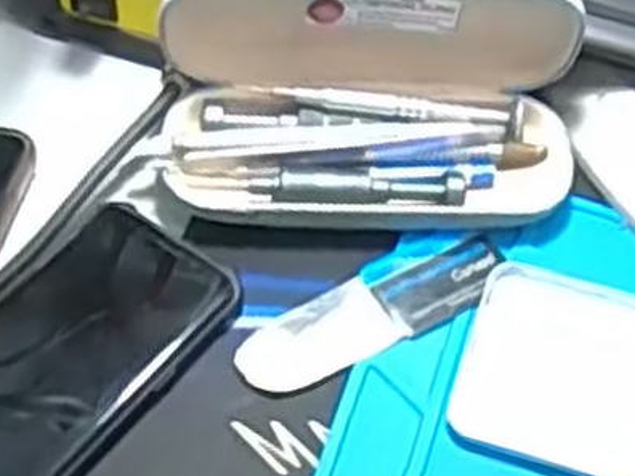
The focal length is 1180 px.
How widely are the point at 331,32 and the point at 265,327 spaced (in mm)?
122

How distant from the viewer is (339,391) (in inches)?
16.78

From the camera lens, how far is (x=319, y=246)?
0.476m

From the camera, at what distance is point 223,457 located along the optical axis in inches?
16.09

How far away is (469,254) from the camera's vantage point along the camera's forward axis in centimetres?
46.0

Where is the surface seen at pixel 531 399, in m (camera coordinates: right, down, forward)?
(0.078, 0.059, 0.424)

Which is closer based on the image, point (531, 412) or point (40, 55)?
point (531, 412)

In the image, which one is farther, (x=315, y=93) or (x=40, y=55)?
(x=40, y=55)

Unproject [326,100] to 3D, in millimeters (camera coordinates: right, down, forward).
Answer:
(4, -55, 475)

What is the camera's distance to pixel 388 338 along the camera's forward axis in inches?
17.24

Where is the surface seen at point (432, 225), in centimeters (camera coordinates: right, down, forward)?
(4.6, -0.5, 46.9)

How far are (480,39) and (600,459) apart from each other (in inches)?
6.81

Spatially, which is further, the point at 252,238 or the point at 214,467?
the point at 252,238

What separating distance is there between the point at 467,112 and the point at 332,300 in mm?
98

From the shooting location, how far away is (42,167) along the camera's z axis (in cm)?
48.6

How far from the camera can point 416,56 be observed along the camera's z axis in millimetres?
481

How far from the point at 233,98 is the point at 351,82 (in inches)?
1.91

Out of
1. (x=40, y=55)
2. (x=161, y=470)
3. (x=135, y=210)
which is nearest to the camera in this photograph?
(x=161, y=470)

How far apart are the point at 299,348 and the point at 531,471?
3.75 inches

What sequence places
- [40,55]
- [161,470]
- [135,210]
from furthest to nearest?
[40,55]
[135,210]
[161,470]

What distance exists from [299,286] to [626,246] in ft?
0.430

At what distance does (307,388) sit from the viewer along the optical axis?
426 mm

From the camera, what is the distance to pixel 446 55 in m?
0.480
